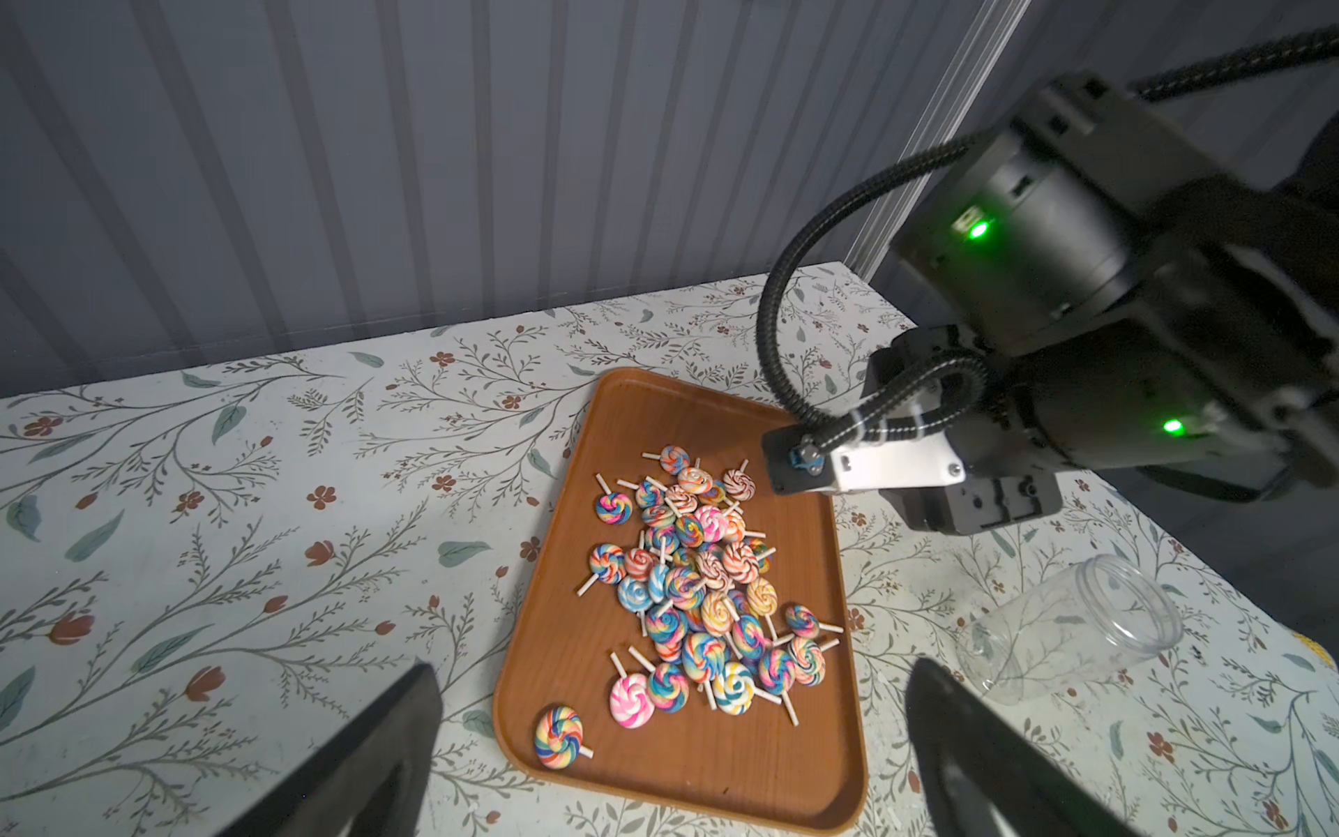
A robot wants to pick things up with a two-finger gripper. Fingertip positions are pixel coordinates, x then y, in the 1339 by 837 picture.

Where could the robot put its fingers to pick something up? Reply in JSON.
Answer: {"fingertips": [[1047, 560], [1148, 686]]}

